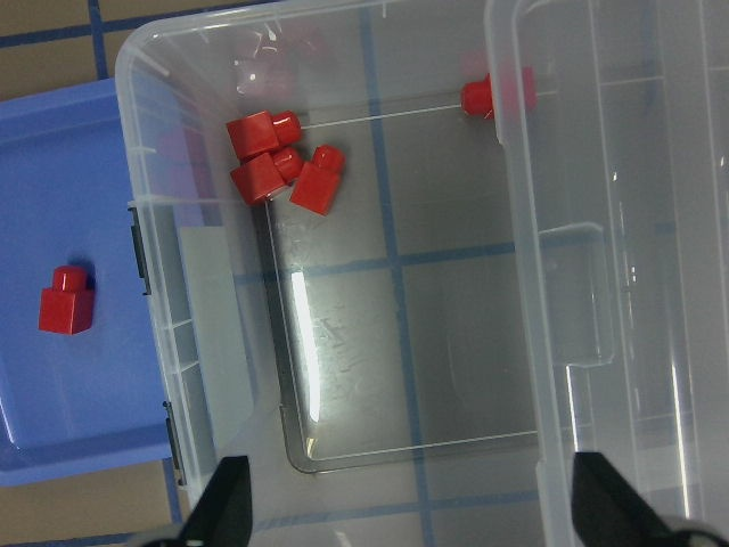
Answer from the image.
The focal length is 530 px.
Tell me the distance between point x=48, y=388 and point x=309, y=94.
1: 76.9 centimeters
2: 336.2 centimeters
3: 160.8 centimeters
4: 36.8 centimeters
4
How much distance separates the camera from point x=48, y=388?
1: 50.1 centimeters
2: 96.3 centimeters
1
What's the range from the camera to point x=403, y=284?
1: 48.6 centimeters
2: 29.1 centimeters
3: 81.1 centimeters
1
